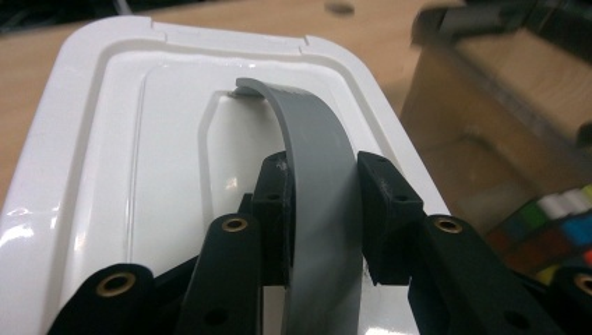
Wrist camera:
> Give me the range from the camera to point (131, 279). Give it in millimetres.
Roughly 56 millimetres from the viewpoint.
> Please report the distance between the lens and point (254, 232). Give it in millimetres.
Approximately 67 millimetres.
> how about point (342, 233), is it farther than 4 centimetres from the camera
Yes.
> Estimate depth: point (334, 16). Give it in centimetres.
Close to 47.2 centimetres.
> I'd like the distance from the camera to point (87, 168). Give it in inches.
Depth: 4.4 inches.
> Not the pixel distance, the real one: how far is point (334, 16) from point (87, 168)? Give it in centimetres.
approx 45.3 centimetres
